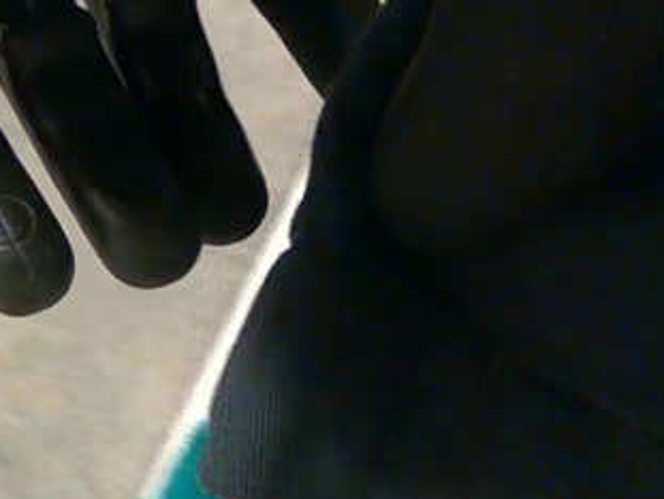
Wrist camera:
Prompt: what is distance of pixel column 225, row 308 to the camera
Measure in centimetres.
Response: ~61.3 cm

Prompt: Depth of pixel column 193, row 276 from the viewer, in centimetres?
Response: ~60.4 cm

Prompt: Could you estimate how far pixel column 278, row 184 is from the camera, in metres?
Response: ~0.638 m

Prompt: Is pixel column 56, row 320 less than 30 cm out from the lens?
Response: no

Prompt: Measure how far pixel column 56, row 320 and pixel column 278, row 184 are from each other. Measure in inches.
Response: ~7.7 in

